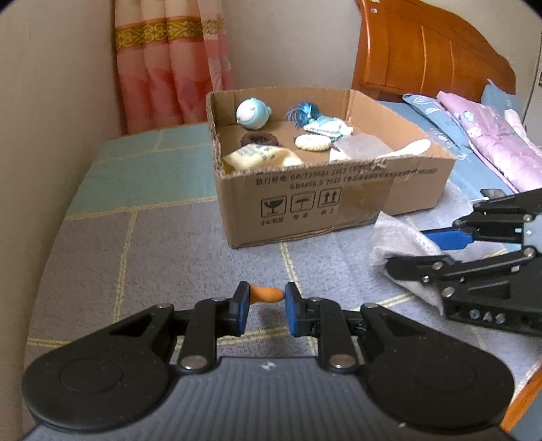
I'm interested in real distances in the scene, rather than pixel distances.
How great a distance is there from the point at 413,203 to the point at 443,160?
61 mm

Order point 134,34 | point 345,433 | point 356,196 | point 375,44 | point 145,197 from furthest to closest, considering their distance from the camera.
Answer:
point 375,44
point 134,34
point 145,197
point 356,196
point 345,433

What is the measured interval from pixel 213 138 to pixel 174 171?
121 mm

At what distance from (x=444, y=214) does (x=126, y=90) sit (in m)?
0.726

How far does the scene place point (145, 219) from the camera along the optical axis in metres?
0.243

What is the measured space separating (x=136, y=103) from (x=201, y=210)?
50.5 cm

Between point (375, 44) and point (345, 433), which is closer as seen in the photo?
point (345, 433)

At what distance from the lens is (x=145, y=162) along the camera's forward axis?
319 mm

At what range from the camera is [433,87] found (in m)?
0.949

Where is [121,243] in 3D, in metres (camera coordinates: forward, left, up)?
(0.220, 0.146, -0.015)

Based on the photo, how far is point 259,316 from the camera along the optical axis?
0.180m

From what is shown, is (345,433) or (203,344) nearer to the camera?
(345,433)

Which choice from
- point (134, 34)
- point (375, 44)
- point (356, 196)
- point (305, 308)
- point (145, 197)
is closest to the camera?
point (305, 308)

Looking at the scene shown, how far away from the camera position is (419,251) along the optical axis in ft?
0.539

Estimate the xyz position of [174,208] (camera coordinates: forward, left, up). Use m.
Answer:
(0.256, 0.101, 0.021)

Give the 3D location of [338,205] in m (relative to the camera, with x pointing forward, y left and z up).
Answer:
(0.216, -0.062, 0.020)

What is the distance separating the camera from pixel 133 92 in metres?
0.518

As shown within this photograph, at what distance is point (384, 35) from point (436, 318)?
114.8cm

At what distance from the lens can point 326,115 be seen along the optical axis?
0.408m

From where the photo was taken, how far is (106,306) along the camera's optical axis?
172 millimetres

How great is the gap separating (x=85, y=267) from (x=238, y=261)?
6.02 inches

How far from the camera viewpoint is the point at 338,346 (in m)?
0.067
